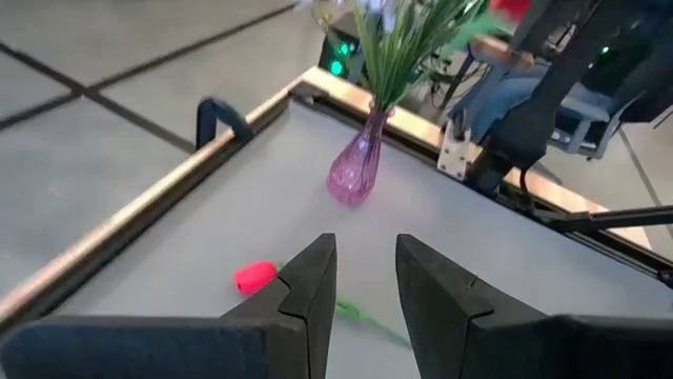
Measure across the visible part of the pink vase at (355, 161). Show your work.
Physical size ≈ 12.5 cm
Opposite edges: (345, 203), (367, 118)
Size in the image = √((367 - 345)² + (203 - 118)²) = 88 px
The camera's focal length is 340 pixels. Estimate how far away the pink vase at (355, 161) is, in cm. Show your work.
Depth = focal length × physical size / size in the image = 340 × 12.5 / 88 = 48.3 cm
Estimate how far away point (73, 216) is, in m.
1.339
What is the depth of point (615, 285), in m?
0.525
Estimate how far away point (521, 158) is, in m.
0.511
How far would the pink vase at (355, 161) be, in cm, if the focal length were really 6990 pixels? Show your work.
Depth = focal length × physical size / size in the image = 6990 × 12.5 / 88 = 992.9 cm
